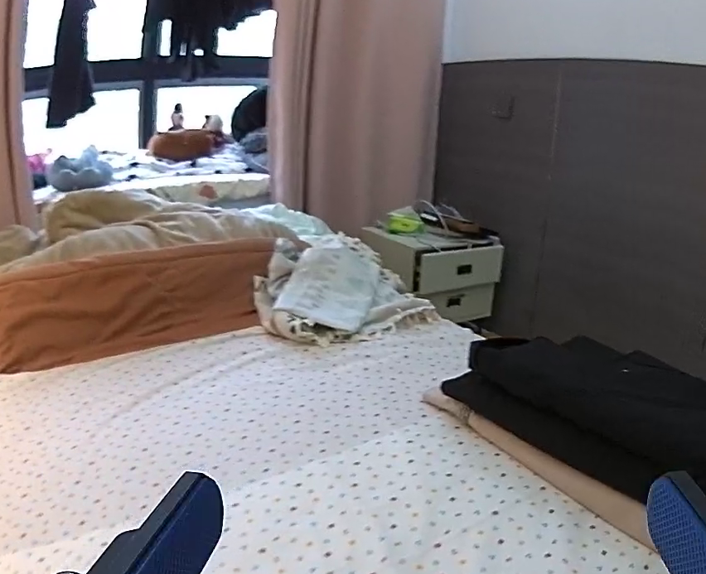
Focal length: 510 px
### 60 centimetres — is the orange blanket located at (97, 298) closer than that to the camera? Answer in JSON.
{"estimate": false}

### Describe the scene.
A bedroom with a bed covered in a light sheet with small colored dots, with folded dark clothes on the right and rumpled bedding at the far side. A small drawer unit stands beside the bed, and pink curtains frame a window with dark clothes hanging in front of it. Two dark blue gripper fingers show at the bottom edge.

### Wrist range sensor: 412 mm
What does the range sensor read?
412 mm

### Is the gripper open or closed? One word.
Open

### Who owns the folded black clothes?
Can't tell from the photo.

